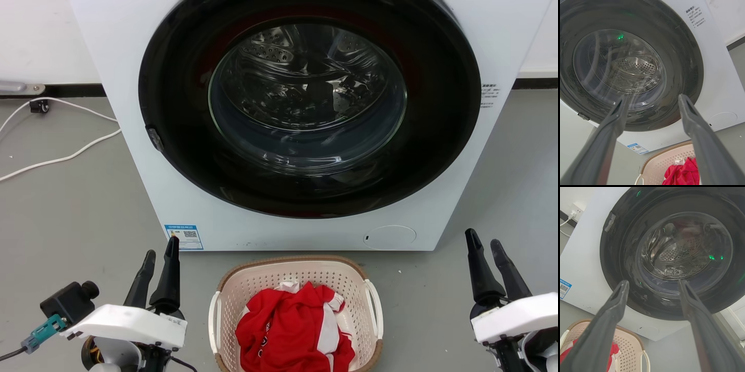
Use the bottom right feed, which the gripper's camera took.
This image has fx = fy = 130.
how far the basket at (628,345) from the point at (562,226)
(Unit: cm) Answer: 90.9 centimeters.
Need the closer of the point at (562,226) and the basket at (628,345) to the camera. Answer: The basket at (628,345).
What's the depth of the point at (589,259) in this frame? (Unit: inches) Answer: 16.5 inches.
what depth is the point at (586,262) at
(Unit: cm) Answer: 42.9 centimeters.
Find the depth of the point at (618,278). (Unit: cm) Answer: 42.7 centimeters.
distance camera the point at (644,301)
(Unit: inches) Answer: 19.5 inches.
